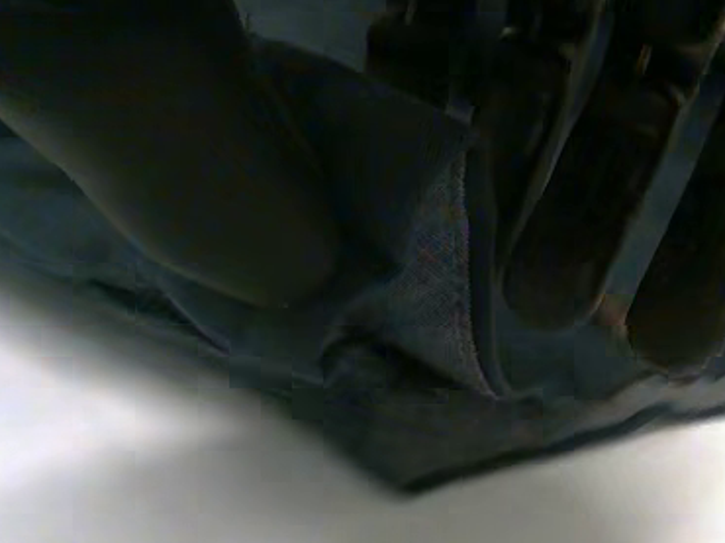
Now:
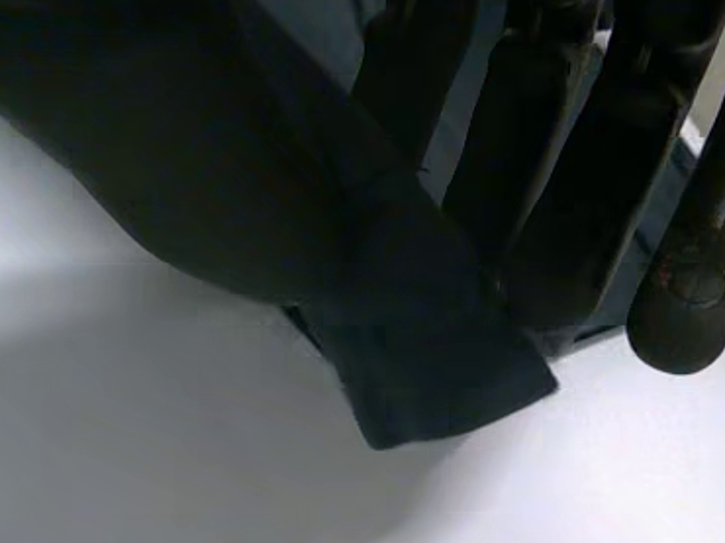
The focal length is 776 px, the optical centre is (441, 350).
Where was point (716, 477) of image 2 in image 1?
out of view
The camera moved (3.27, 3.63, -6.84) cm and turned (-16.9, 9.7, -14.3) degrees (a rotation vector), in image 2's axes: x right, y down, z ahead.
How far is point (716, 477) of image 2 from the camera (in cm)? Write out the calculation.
Same point in image 1: out of view, so can't triangulate
Estimated depth ≈ 31.7 cm
